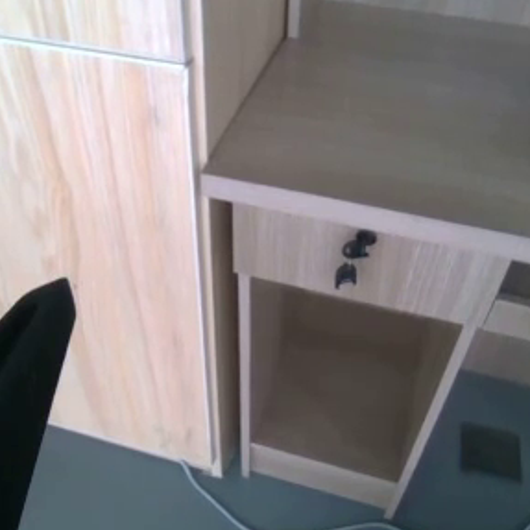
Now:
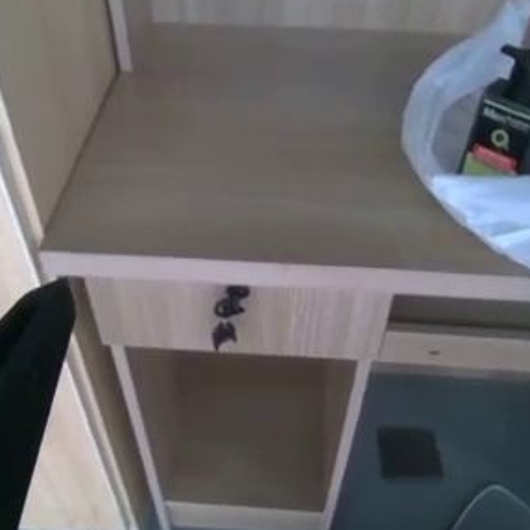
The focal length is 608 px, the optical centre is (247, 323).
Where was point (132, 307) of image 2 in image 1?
[268, 238]
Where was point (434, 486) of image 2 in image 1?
[511, 488]
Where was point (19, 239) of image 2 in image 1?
[188, 160]
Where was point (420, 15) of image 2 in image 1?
out of view
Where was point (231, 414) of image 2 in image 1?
[324, 379]
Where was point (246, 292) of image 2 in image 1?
[373, 239]
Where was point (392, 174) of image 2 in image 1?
[528, 156]
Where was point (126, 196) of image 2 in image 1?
[280, 141]
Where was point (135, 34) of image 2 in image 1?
[306, 5]
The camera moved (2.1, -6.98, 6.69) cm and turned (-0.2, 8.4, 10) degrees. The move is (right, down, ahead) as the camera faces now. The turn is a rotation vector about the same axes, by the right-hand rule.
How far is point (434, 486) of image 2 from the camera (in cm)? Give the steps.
In image 1: (511, 488)
Lens distortion: small
Without the rotation = (511, 488) rotated by (0.2, -8.4, -10) degrees = (434, 439)
Parallax in y = 439 - 486 = -47 px
Pixels from centre = 439 - 323 = 116 px
Depth = (focal length · move down - pixels from centre · move ahead) / parallax = (608 · (-6.98) - 116 · 6.69) / (-47) = (-4243.84 - 776.04) / (-47) = -5019.88 / (-47) = 106.8 cm
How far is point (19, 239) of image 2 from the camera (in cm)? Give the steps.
In image 1: (188, 160)
Lens distortion: small
Without the rotation = (188, 160) rotated by (0.2, -8.4, -10) degrees = (68, 174)
Parallax in y = 174 - 239 = -65 px
Pixels from centre = 174 - 323 = -149 px
Depth = (focal length · move down - pixels from centre · move ahead) / parallax = (608 · (-6.98) - (-149) · 6.69) / (-65) = (-4243.84 - (-996.81)) / (-65) = -3247.03 / (-65) = 50.0 cm
